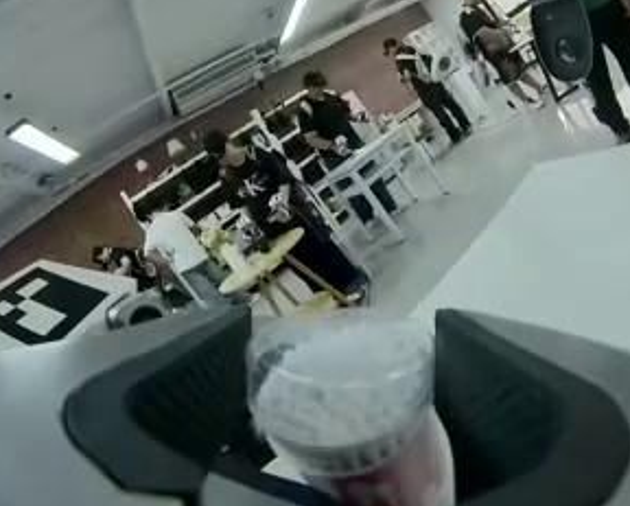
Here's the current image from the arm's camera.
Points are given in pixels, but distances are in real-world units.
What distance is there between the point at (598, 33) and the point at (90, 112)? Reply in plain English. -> Approximately 15 ft.
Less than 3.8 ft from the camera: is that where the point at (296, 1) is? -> no
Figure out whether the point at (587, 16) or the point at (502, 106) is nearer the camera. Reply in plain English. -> The point at (587, 16) is in front.
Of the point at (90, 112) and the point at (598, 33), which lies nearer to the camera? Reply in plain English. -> The point at (598, 33) is in front.
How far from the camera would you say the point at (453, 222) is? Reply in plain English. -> The camera is 8 ft from the point at (453, 222).
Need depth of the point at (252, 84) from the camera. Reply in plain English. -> Approximately 13 ft.
